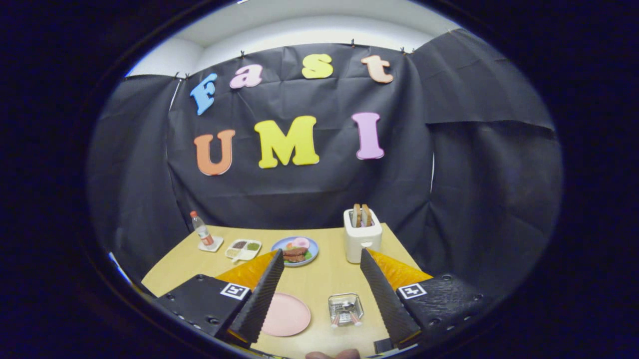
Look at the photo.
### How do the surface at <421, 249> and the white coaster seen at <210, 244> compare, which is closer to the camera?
The white coaster seen at <210, 244>

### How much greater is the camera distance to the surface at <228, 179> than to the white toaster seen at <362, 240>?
37.5 centimetres

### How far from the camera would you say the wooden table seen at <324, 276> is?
46.6 centimetres

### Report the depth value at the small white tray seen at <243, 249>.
59.2 centimetres

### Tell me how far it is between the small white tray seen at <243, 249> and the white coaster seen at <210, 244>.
18.1 centimetres

